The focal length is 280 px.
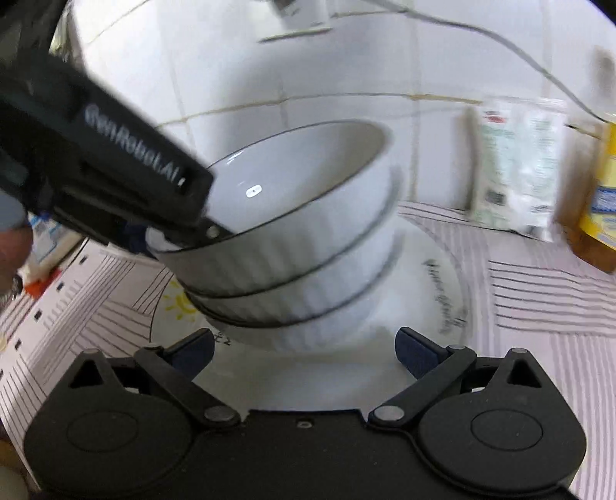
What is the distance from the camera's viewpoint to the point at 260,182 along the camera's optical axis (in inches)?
6.84

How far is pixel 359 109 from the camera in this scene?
27.9 cm

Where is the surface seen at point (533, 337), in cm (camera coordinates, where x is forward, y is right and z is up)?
(15.9, 17.2, -5.4)

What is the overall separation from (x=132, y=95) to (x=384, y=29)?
38.1 cm

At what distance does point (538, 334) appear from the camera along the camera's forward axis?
0.524 feet

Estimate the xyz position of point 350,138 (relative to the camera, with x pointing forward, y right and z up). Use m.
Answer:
(0.156, 0.028, 0.076)

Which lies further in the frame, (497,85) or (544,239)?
(544,239)

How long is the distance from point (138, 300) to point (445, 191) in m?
0.353

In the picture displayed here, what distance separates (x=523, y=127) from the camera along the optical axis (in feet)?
0.627

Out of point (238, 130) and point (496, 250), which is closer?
point (496, 250)

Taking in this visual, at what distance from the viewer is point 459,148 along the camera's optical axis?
265mm

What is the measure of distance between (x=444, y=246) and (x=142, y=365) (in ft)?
0.849

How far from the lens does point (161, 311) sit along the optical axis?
17.4 centimetres

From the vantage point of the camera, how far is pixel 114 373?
66 mm

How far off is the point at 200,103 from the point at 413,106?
0.272 metres

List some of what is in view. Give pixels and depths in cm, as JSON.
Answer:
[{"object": "plate", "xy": [435, 277], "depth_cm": 16.9}]

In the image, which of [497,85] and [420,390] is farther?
[497,85]

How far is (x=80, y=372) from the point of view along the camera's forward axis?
64 mm
